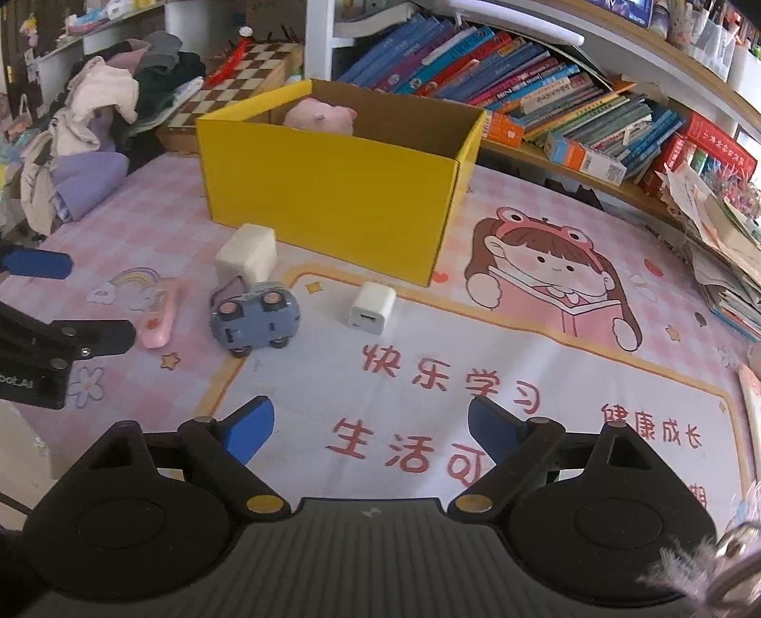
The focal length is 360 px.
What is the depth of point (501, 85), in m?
0.477
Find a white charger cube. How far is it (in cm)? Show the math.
Pixel: (372, 308)
Edge pixels: (363, 331), (380, 283)
Size in pixels = sqrt((380 - 363)^2 + (331 - 283)^2) = 51 px
Physical size ≈ 3.7 cm
Distance from the camera = focal length * physical size / size in pixels = 360 * 3.7 / 51 = 26.1 cm
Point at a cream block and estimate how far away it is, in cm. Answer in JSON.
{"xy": [248, 259], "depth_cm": 25.2}
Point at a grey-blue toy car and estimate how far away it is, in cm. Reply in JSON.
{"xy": [257, 316], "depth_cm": 22.4}
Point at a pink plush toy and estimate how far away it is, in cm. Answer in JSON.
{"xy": [321, 117], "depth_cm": 33.1}
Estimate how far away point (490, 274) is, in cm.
32.8
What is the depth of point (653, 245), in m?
0.437
